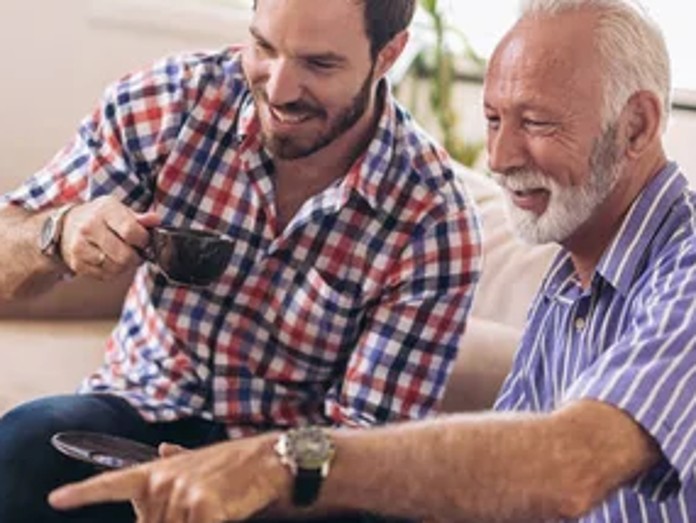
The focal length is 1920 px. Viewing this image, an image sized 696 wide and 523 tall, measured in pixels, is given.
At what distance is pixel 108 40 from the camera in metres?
3.78

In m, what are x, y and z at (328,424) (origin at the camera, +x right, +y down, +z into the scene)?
(-0.02, 0.20, 2.36)

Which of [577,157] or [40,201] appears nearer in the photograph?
[577,157]

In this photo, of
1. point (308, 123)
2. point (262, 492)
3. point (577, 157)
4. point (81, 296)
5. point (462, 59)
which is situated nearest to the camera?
point (262, 492)

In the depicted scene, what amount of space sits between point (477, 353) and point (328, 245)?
33 centimetres

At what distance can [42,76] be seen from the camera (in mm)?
3681

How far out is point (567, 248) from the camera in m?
2.01

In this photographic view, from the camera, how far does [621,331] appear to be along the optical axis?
6.22ft

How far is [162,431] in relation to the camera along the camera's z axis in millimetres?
2414

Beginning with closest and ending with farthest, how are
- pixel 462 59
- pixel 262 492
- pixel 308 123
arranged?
pixel 262 492
pixel 308 123
pixel 462 59

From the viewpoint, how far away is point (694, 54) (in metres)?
5.73

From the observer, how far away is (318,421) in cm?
243

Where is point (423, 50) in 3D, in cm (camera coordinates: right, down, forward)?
(18, -51, 470)

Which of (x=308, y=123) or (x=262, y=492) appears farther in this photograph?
(x=308, y=123)

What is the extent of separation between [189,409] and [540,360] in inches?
21.8

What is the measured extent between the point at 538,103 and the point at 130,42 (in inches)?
78.2

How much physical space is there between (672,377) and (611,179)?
0.32m

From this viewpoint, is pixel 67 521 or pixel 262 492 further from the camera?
pixel 67 521

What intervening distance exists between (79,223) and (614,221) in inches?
24.5

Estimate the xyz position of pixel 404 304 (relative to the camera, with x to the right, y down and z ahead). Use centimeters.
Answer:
(7, 5, 235)

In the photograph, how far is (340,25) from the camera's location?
2.30 metres

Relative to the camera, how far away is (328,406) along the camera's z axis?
2.37 meters

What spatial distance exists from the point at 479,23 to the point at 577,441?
365cm
